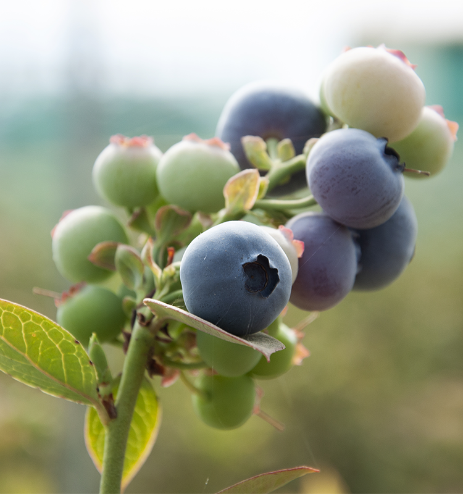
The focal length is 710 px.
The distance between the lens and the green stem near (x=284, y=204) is 4.4 inches.
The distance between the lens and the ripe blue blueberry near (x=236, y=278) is 3.4 inches.
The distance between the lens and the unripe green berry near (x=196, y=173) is 4.4 inches.
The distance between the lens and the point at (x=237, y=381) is 4.8 inches.
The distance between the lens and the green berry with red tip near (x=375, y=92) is 4.2 inches.
